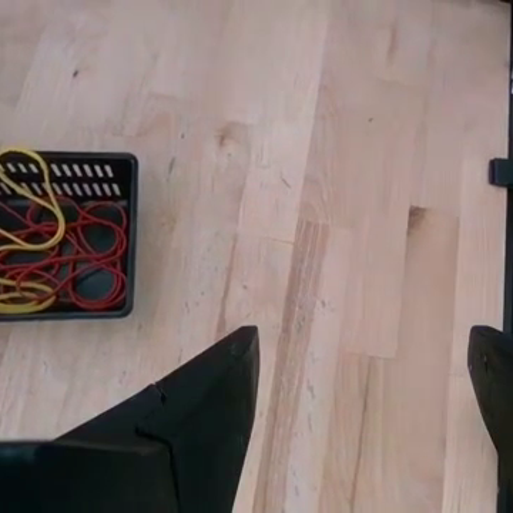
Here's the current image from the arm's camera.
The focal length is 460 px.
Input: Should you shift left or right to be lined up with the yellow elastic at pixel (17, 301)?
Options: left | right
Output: left
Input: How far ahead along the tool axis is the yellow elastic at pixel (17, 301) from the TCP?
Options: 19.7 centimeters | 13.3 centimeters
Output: 19.7 centimeters
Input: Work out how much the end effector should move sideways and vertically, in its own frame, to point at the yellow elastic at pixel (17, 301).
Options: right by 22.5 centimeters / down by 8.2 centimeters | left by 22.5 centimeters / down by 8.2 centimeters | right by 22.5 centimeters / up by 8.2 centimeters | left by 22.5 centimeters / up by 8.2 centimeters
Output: left by 22.5 centimeters / down by 8.2 centimeters
